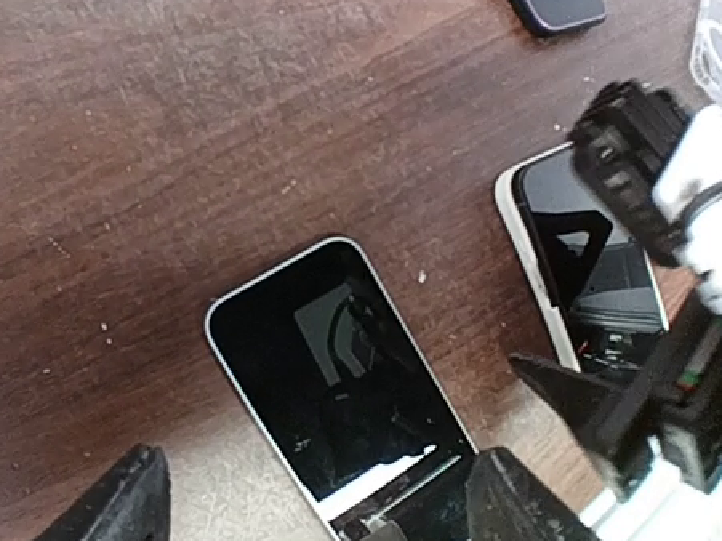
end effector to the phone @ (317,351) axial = 3.8 in
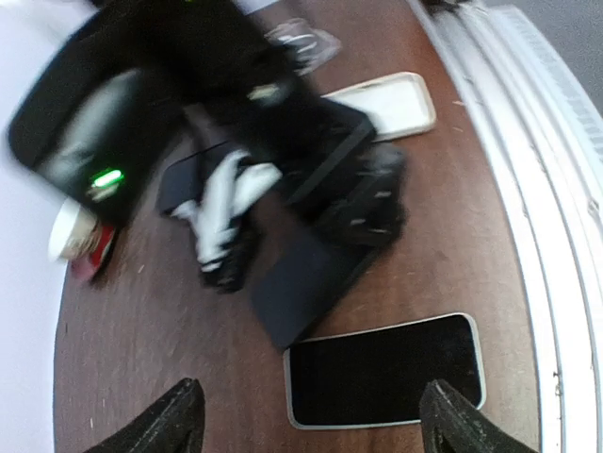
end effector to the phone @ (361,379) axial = 3.4 in
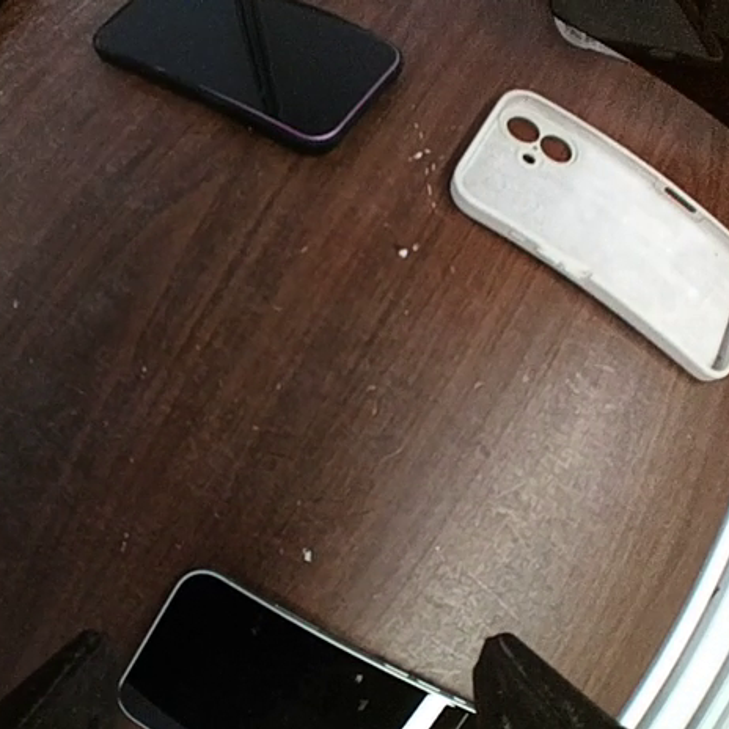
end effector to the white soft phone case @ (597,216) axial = 6.0 in
